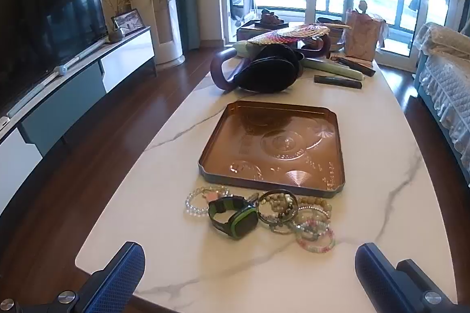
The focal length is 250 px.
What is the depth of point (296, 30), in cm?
66.7
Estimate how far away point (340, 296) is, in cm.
27.4
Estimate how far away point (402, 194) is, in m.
0.386
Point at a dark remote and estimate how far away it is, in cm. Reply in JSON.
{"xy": [321, 79], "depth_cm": 68.3}
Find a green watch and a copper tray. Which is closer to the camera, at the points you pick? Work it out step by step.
Green watch: pixel (244, 220), depth: about 32.6 cm
Copper tray: pixel (260, 145), depth: about 48.0 cm
Comparison: 32.6 < 48.0
Answer: green watch
